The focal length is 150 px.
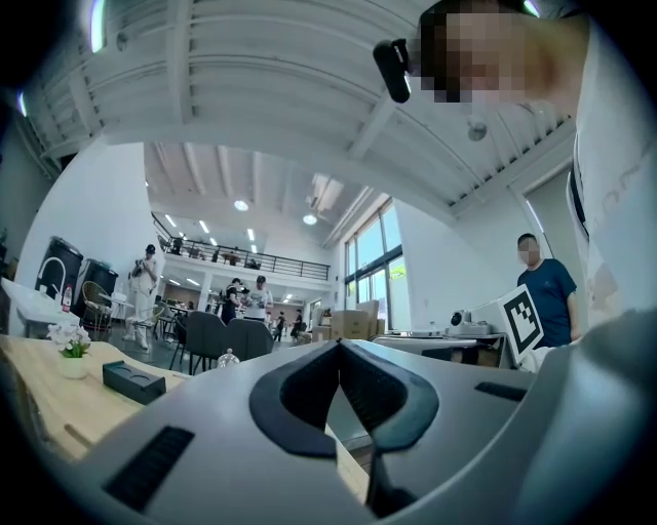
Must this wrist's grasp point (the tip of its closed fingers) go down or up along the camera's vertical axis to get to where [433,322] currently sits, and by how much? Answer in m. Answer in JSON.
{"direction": "down", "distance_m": 0.709}

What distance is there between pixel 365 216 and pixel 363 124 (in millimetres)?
4237

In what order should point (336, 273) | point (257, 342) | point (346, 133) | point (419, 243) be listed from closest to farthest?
point (257, 342)
point (346, 133)
point (419, 243)
point (336, 273)

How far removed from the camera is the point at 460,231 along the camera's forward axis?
6.756ft

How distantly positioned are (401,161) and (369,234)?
3800 millimetres

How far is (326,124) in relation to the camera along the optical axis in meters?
1.26

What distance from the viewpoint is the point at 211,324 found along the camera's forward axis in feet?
3.74

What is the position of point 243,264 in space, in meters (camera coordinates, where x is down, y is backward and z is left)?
(0.053, -6.139, 3.790)

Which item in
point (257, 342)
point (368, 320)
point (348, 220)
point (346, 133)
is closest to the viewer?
point (257, 342)

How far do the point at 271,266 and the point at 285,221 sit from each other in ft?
7.33

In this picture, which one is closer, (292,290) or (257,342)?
(257,342)

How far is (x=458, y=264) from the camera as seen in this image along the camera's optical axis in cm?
205.0

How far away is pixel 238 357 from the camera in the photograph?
3.505ft

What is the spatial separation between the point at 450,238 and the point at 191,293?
941.4 centimetres

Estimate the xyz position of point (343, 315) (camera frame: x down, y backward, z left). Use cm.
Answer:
(80.0, -228.0, -17.3)

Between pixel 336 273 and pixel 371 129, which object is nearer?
pixel 371 129

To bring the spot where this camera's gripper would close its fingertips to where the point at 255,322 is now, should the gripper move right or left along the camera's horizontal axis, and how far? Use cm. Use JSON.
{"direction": "left", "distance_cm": 65.0}

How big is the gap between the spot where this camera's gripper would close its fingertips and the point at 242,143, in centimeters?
184.4

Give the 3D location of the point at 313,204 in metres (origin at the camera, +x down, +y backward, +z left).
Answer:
(-2.037, -5.184, 0.641)

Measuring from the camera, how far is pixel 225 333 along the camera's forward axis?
1089 millimetres

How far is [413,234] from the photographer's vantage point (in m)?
3.06

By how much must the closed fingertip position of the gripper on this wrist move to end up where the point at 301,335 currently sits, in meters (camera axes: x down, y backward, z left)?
(2.719, -5.378, 1.170)

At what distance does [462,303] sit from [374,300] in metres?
1.41

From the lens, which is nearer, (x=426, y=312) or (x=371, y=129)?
(x=371, y=129)

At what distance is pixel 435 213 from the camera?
203.9 cm

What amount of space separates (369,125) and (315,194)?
420.9 centimetres

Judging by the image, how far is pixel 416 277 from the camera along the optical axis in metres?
2.83
